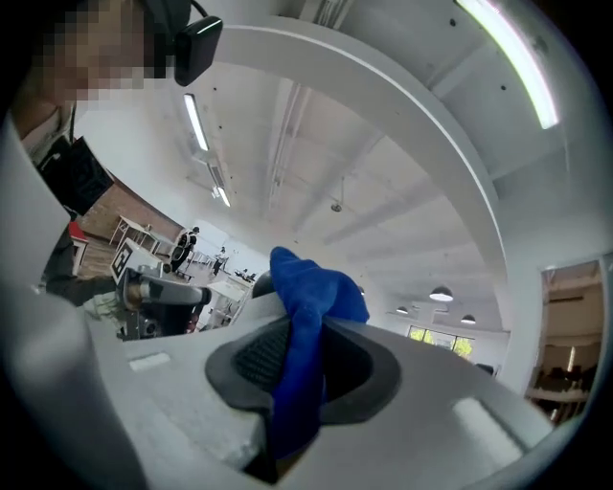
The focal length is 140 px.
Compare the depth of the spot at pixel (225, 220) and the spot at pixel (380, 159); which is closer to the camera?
the spot at pixel (380, 159)
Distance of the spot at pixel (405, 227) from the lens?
~3.07 m
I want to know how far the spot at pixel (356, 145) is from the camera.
~2.02 m
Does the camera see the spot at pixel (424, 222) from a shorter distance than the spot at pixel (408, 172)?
no
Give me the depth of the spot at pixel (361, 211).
~3.38 m
